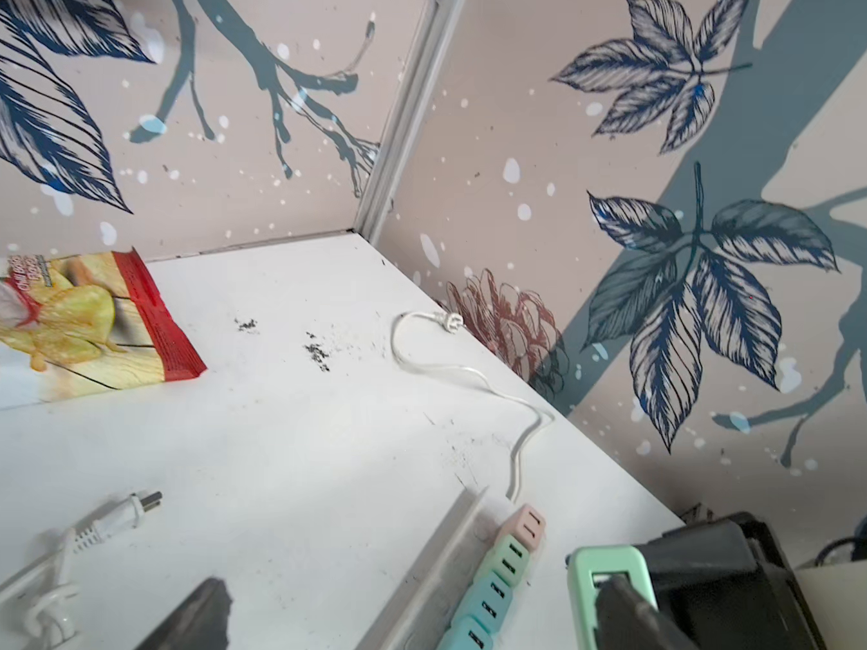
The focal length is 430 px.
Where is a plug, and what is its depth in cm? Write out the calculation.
Position in the image: (487, 597)
Opposite edges: (465, 593), (506, 614)
Size in the image = √((506 − 465)² + (614 − 593)²) = 46 px
Real size ≈ 3.3 cm
Depth = focal length × real size ÷ size in the image = 430 × 3.3 ÷ 46 = 30.8 cm
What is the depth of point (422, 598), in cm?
36.1
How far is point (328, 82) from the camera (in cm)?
63.1
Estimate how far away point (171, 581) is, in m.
0.319
